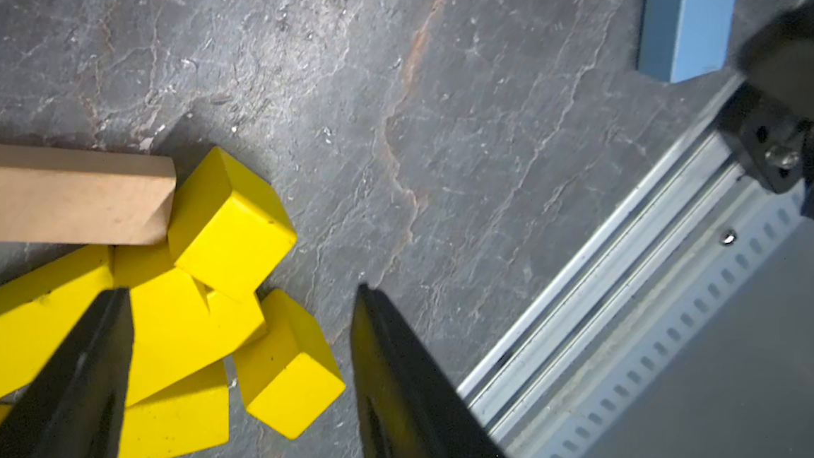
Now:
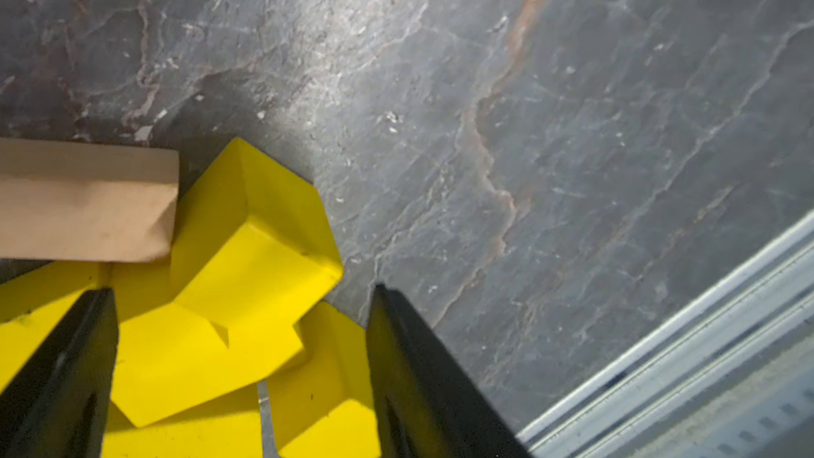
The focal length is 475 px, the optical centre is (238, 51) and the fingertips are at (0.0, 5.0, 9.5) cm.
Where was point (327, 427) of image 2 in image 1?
[284, 379]
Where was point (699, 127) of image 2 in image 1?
[535, 139]
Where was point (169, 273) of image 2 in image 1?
[168, 252]
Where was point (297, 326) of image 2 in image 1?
[259, 298]
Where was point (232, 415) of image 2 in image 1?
[206, 391]
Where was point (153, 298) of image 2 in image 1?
[153, 271]
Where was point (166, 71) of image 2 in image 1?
[167, 95]
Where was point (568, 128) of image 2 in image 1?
[448, 140]
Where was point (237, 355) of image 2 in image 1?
[213, 323]
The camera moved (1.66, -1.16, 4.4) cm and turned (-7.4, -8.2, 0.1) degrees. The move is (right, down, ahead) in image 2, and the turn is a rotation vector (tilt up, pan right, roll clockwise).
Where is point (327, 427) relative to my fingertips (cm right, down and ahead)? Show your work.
In image 1: (284, 379)
Lens distortion: small
Without the rotation = (284, 379) rotated by (7.4, 8.2, -0.1) degrees = (348, 302)
Shift in y = 302 - 427 = -125 px
Pixels from centre = 302 - 51 = 251 px
Depth = (focal length * move down - pixels from centre * move ahead) / shift = (475 * (-1.16) - 251 * 4.4) / (-125) = (-551 - 1104.4) / (-125) = -1655.4 / (-125) = 13.2 cm
Right of the camera: about 2.5 cm
Down from the camera: about 9.8 cm
Offset = (right, down, depth) - fingertips = (2.5, 9.8, 13.2) - (0.0, 5.0, 9.5) = (2.5, 4.8, 3.7) cm
Between the fingers? no
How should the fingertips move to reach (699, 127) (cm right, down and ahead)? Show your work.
In image 1: (535, 139)
Lens distortion: small
Without the rotation = (535, 139) rotated by (7.4, 8.2, -0.1) degrees = (634, 82)
Shift in x = 634 - 699 = -65 px
Pixels from centre = 634 - 238 = 396 px
Depth = (focal length * move right - pixels from centre * move ahead) / shift = (475 * 1.66 - 396 * 4.4) / (-65) = (788.5 - 1742.4) / (-65) = -953.9 / (-65) = 14.7 cm
Right of the camera = (x - centre x) * depth / focal length = (699 - 238) * 14.7 / 475 = 14.3 cm
Down from the camera = (y - centre y) * depth / focal length = (127 - 51) * 14.7 / 475 = 2.4 cm
Offset = (right, down, depth) - fingertips = (14.3, 2.4, 14.7) - (0.0, 5.0, 9.5) = (14.3, -2.6, 5.2) cm
Between the fingers? no
